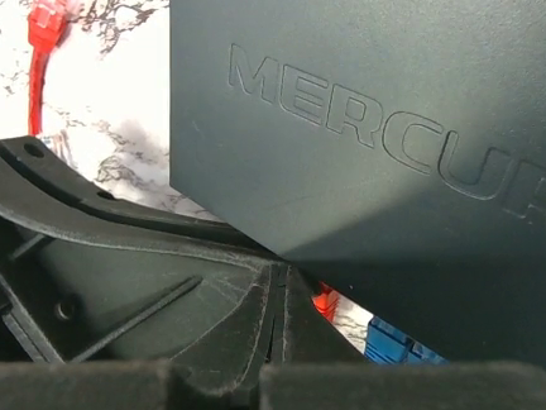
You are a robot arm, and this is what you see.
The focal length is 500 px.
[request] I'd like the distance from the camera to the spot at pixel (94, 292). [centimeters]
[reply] The spot at pixel (94, 292) lies at roughly 16 cm from the camera.
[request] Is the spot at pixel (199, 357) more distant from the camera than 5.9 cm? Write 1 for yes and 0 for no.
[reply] 1
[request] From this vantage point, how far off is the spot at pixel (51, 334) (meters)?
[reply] The spot at pixel (51, 334) appears at a camera distance of 0.16 m.
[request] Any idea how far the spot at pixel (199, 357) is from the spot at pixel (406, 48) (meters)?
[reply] Taking depth into account, the spot at pixel (199, 357) and the spot at pixel (406, 48) are 0.07 m apart.
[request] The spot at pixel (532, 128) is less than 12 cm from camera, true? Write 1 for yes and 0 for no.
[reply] 1
